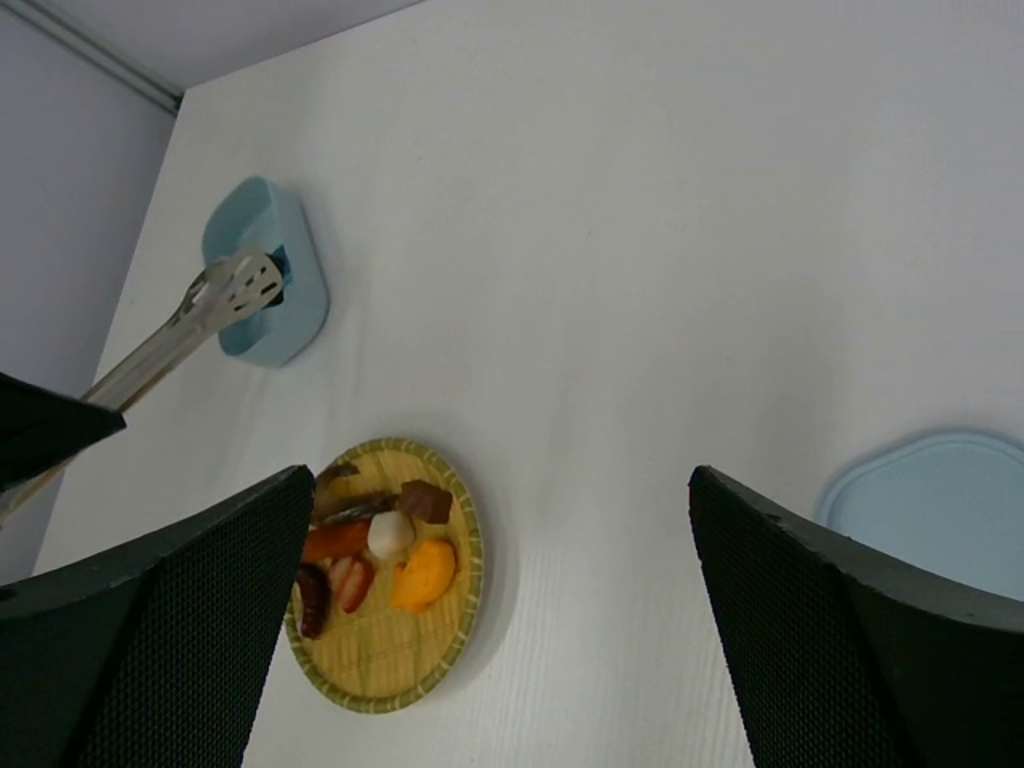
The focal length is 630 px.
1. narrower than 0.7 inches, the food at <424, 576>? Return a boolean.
false
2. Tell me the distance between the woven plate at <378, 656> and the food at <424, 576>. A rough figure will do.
3 inches
